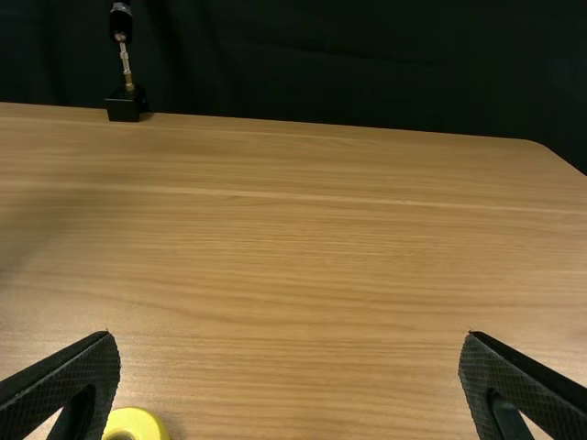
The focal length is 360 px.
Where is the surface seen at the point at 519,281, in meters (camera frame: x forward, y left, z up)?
(0.330, -0.217, -0.057)

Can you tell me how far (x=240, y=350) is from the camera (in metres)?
0.252

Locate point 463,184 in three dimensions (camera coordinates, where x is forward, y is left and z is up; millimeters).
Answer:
(472, -234, 49)

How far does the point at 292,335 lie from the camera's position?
26.5 centimetres

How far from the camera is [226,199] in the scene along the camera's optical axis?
40.2 centimetres

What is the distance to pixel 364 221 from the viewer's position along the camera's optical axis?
1.277 feet

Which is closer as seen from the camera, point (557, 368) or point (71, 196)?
point (557, 368)

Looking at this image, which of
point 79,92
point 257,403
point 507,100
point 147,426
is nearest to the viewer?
point 147,426

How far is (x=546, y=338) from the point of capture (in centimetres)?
28.1

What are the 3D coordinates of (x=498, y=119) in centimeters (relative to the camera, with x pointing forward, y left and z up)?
(67.0, -40.0, 19.4)

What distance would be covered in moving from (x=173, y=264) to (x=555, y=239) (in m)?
0.402

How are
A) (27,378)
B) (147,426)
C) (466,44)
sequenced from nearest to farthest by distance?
(27,378), (147,426), (466,44)

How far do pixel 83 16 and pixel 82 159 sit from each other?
34.3 centimetres

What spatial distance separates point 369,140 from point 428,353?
0.379 m

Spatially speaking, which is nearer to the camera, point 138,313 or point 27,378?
point 27,378

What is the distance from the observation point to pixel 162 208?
38.0 centimetres

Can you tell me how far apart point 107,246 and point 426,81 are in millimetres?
594

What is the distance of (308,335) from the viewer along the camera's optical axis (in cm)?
26.6

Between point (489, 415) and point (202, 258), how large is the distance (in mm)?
272

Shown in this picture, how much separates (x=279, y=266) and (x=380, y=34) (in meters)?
0.491

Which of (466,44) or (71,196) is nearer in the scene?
(71,196)

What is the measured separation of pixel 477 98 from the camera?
65.2 cm

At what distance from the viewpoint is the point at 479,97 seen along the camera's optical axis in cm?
65.1
